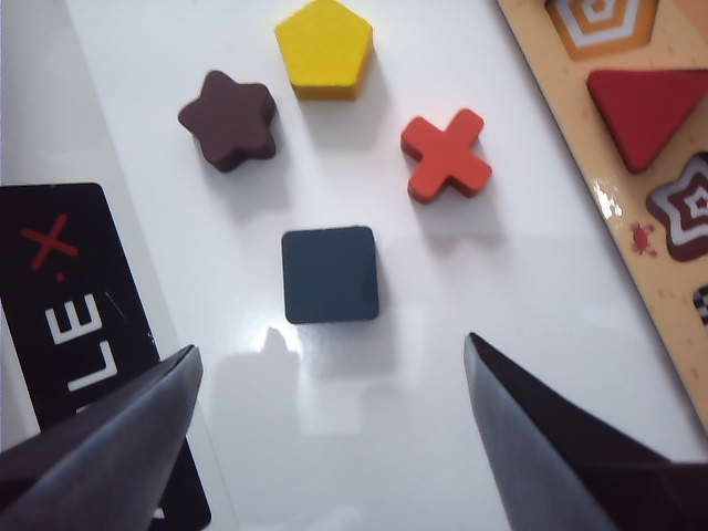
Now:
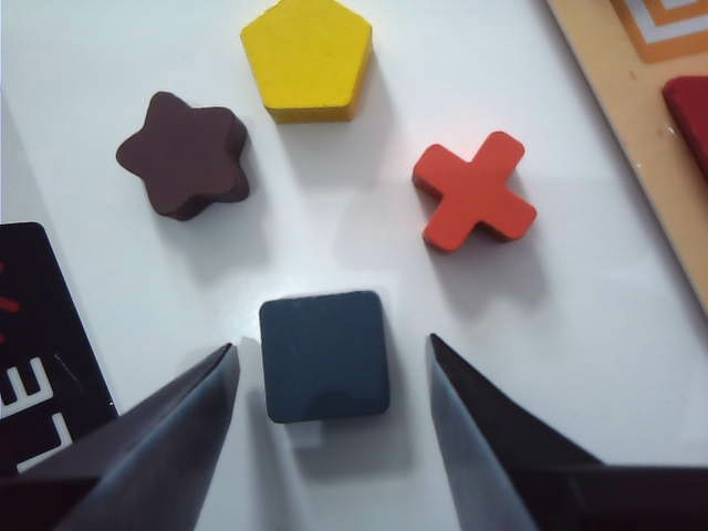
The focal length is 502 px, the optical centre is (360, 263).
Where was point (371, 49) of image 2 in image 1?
[371, 44]
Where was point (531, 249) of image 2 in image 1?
[490, 202]
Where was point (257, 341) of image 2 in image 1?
[277, 267]
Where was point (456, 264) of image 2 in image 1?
[432, 212]
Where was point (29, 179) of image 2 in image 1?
[105, 137]
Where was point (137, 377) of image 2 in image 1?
[183, 293]
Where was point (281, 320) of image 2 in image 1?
[298, 246]
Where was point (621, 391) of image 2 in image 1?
[555, 310]
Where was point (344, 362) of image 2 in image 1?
[345, 278]
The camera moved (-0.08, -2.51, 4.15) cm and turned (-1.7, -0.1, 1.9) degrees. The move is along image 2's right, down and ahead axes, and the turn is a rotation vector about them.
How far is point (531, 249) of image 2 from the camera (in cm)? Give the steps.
In image 1: (490, 202)
Lens distortion: small
With the camera's turn undone = (490, 202) rotated by (1.7, 0.1, -1.9) degrees = (489, 182)
Disparity in y = 182 − 249 = -67 px
Pixels from centre = 182 − 263 = -81 px
Depth = (focal length × move down − pixels from centre × move ahead) ÷ disparity = (502 × (-2.51) − (-81) × 4.15) ÷ (-67) = (-1260.02 − (-336.15)) ÷ (-67) = -923.87 ÷ (-67) = 13.8 cm
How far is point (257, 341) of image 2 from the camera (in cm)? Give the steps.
In image 1: (277, 267)
Lens distortion: small
With the camera's turn undone = (277, 267) rotated by (1.7, 0.1, -1.9) degrees = (278, 255)
Disparity in y = 255 − 341 = -86 px
Pixels from centre = 255 − 263 = -8 px
Depth = (focal length × move down − pixels from centre × move ahead) ÷ disparity = (502 × (-2.51) − (-8) × 4.15) ÷ (-86) = (-1260.02 − (-33.2)) ÷ (-86) = -1226.82 ÷ (-86) = 14.3 cm
